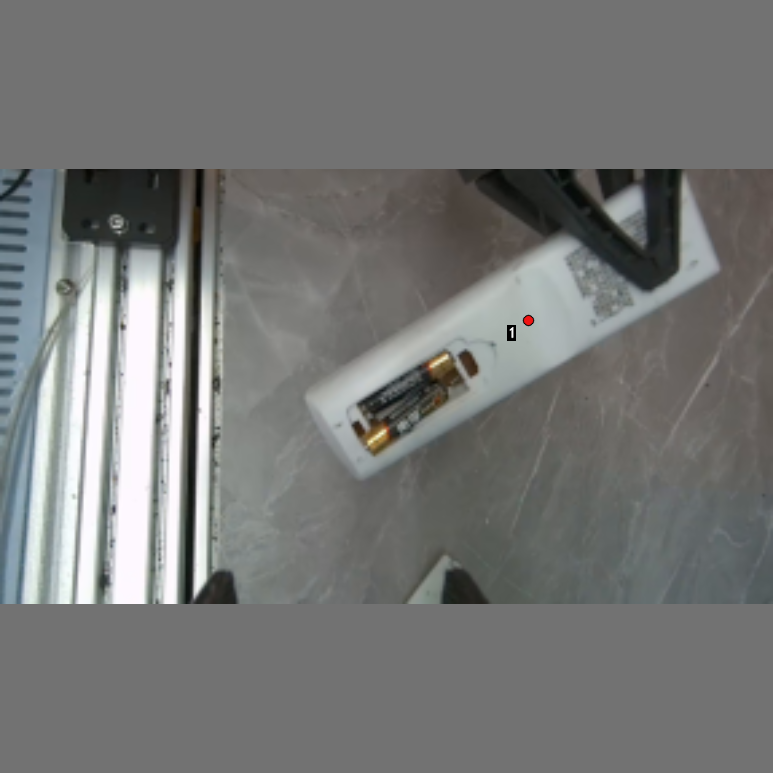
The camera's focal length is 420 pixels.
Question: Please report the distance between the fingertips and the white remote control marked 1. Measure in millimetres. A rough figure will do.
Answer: 131 mm

